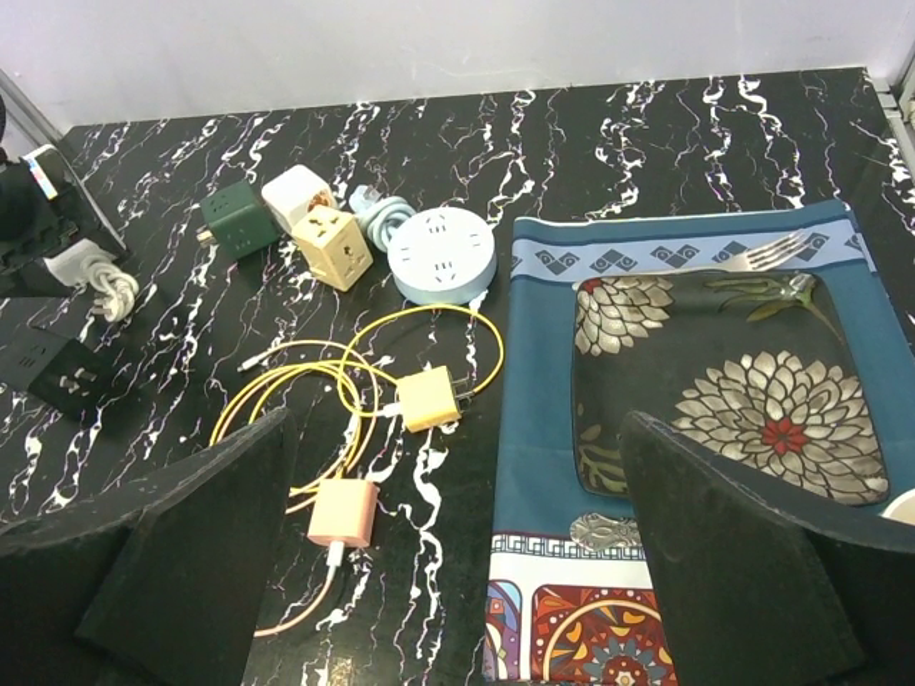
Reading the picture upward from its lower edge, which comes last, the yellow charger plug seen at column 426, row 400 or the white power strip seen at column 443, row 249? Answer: The white power strip.
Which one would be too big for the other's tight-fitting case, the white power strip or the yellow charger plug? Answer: The white power strip.
